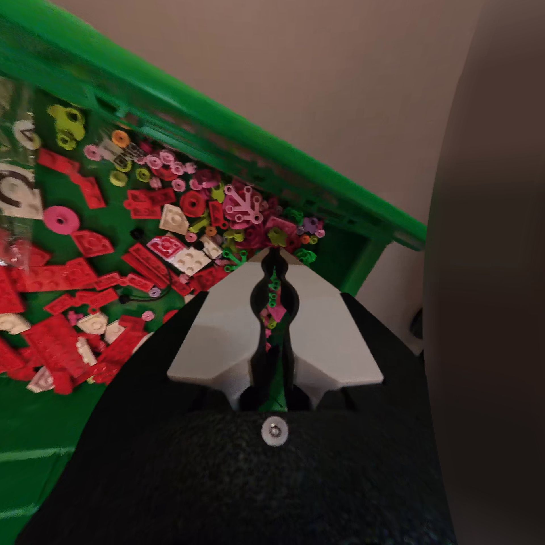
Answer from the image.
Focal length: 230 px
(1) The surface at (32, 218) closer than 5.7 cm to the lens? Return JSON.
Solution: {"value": false}
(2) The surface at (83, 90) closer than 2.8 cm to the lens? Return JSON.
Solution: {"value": false}
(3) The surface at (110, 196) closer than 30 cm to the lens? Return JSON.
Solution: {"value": true}
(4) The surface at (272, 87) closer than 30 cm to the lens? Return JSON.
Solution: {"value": true}
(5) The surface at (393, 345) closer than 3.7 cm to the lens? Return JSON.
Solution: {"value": false}
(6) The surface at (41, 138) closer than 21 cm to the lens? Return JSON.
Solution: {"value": true}
